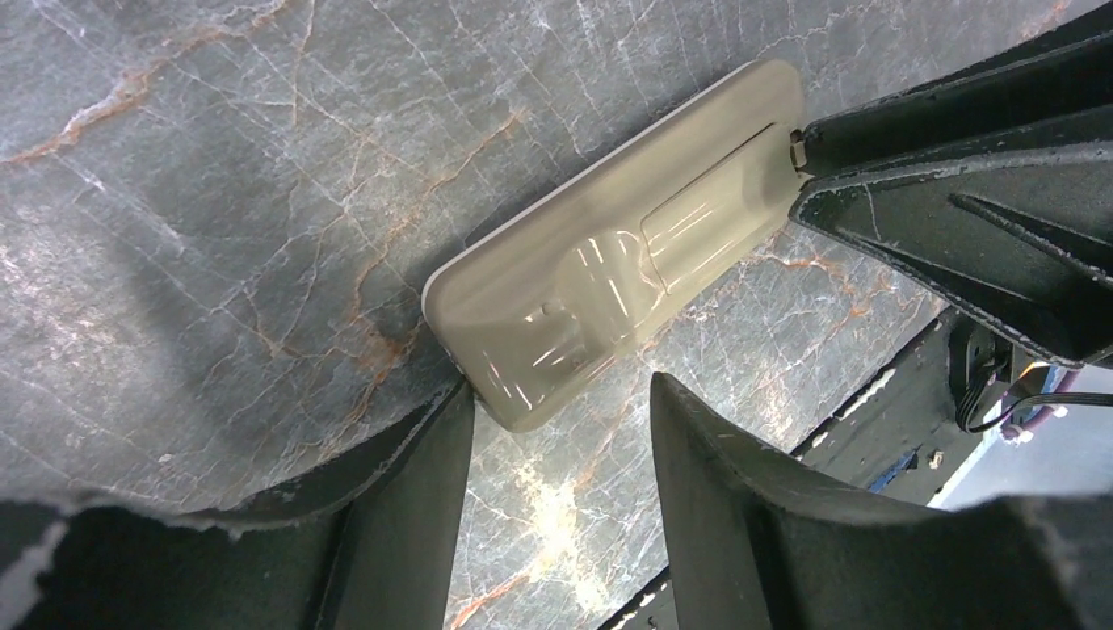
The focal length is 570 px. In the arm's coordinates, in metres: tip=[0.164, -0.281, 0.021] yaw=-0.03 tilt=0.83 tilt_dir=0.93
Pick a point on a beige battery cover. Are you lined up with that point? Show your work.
Beige battery cover: at (558, 294)
Going straight down, the gripper lands at: (558, 387)
Offset right in the picture ≈ -0.003 m
Offset up in the picture ≈ 0.027 m
Picture right, in the arm's axes = (cos(yaw), sin(yaw)) = (cos(-0.03), sin(-0.03)) = (1.000, -0.030)
Picture up, in the arm's axes = (-sin(yaw), cos(yaw)) = (0.030, 1.000)
Move = offset right × picture right + offset up × picture up = -0.003 × (1.000, -0.030) + 0.027 × (0.030, 1.000) = (-0.002, 0.027) m
Goal = tip + move = (0.164, -0.281) + (-0.002, 0.027) = (0.162, -0.254) m
Length of the move = √((-0.002)² + 0.027²) = 0.027 m
Lined up (within 0.02 m)? 0.027 ≥ 0.02, so no
